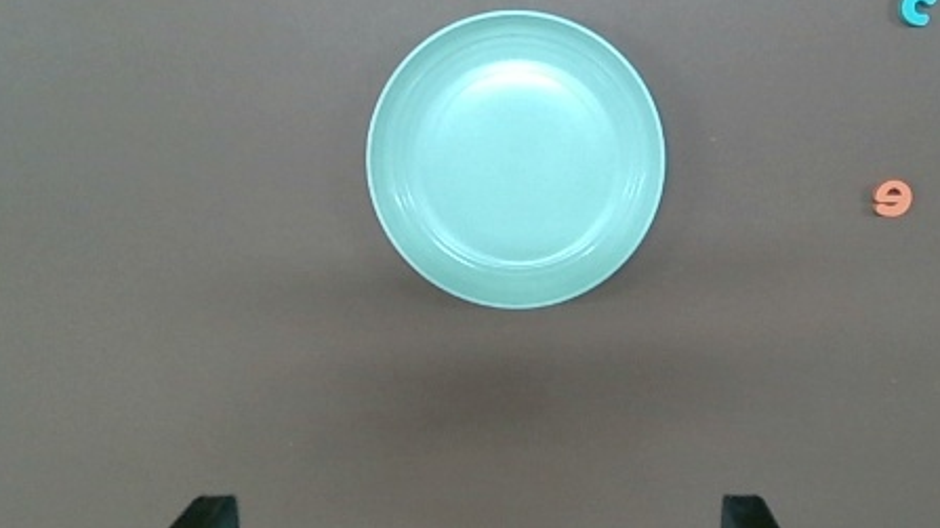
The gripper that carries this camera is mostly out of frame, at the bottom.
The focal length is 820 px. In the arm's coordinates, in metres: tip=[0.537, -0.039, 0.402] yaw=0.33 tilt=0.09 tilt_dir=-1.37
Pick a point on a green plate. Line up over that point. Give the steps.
Green plate: pixel (516, 158)
Going straight down, the gripper lands at: (525, 193)
Gap right in the picture ≈ -0.006 m
Gap up in the picture ≈ 0.023 m
Picture right, in the arm's axes = (cos(yaw), sin(yaw)) = (cos(0.33), sin(0.33)) = (0.946, 0.324)
Picture up, in the arm's axes = (-sin(yaw), cos(yaw)) = (-0.324, 0.946)
Move = gap right * picture right + gap up * picture up = -0.006 * (0.946, 0.324) + 0.023 * (-0.324, 0.946) = (-0.013, 0.020) m
Target = tip + move = (0.537, -0.039) + (-0.013, 0.020) = (0.524, -0.019) m
Distance to move = sqrt((-0.013)^2 + 0.020^2) = 0.024 m
Lined up before the move (within 0.02 m)? 0.024 >= 0.02, so no
